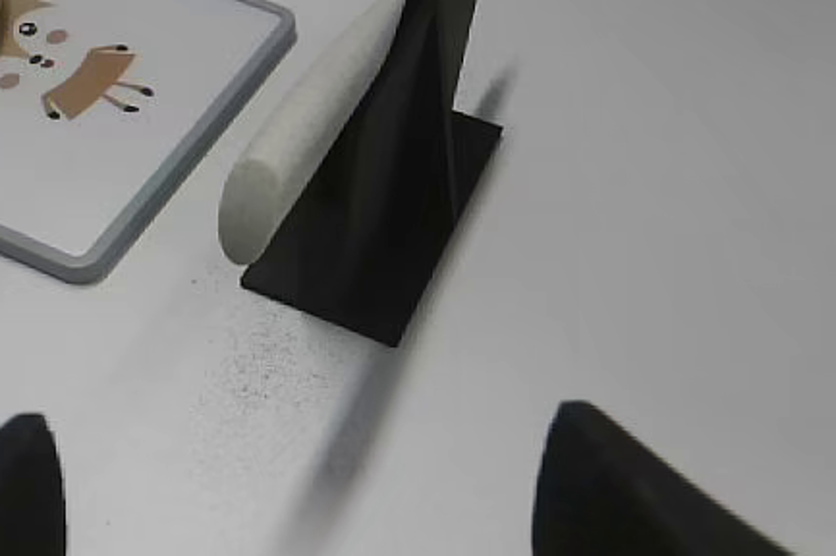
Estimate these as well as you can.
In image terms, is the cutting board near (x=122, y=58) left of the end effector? yes
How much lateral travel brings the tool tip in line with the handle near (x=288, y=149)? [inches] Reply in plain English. Just about 0.1 in to the left.
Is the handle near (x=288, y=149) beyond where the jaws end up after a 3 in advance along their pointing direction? yes
